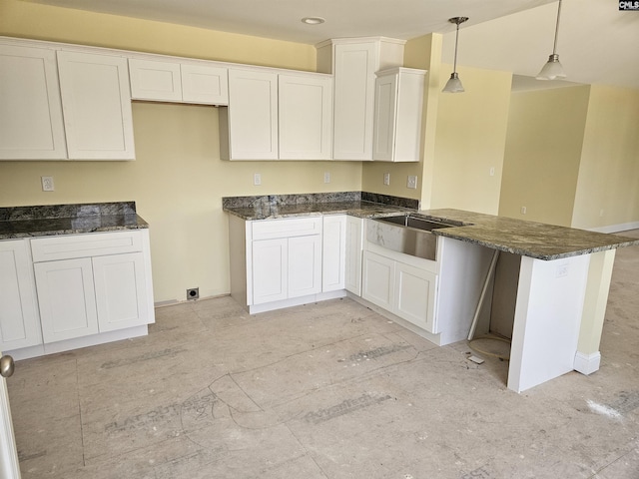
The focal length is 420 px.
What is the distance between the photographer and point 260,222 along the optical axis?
3.55 m

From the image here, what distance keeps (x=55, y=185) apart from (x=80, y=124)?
582 millimetres

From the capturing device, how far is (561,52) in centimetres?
457

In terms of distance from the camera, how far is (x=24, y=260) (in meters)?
2.74

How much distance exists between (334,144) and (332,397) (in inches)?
93.7

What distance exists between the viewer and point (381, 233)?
11.6ft

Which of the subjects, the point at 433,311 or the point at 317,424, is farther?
the point at 433,311

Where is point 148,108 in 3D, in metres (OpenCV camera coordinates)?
(-1.41, -1.08, 3.49)

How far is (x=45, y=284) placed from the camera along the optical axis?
2818 millimetres

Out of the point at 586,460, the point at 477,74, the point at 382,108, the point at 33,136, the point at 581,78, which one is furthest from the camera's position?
the point at 581,78

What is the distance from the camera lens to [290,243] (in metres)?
3.71

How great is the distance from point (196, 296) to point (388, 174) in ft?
7.32

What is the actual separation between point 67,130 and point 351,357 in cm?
255

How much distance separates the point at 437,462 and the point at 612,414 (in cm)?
115

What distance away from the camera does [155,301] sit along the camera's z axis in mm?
3809

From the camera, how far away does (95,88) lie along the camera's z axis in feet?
9.86

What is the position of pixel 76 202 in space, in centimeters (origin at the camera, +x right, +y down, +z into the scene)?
(-192, -30, 334)

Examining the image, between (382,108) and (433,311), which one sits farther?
(382,108)

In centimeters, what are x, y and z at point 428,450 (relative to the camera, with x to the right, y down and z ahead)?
(54, 104, 209)

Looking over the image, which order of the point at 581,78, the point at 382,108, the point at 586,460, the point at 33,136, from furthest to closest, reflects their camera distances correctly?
1. the point at 581,78
2. the point at 382,108
3. the point at 33,136
4. the point at 586,460

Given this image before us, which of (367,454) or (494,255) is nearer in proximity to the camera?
(367,454)

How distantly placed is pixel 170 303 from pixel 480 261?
2.71m

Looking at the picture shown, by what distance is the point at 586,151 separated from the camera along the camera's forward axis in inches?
262
